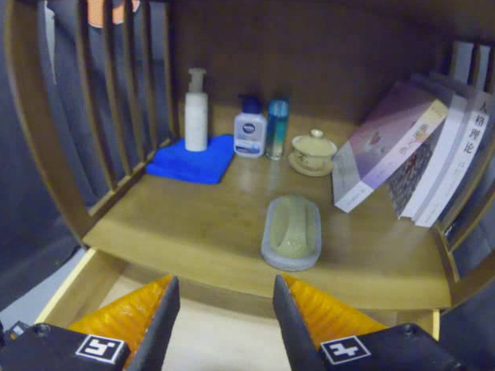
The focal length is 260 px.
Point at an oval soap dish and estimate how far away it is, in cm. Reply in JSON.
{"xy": [292, 232], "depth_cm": 28.3}
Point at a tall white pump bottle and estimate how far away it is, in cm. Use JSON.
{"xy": [195, 110], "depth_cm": 45.8}
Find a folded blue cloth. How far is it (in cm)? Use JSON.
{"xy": [192, 161], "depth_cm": 43.9}
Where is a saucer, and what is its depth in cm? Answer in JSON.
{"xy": [313, 173], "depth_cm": 44.0}
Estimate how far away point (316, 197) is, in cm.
40.1
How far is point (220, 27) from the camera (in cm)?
37.8
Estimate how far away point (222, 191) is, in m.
0.41
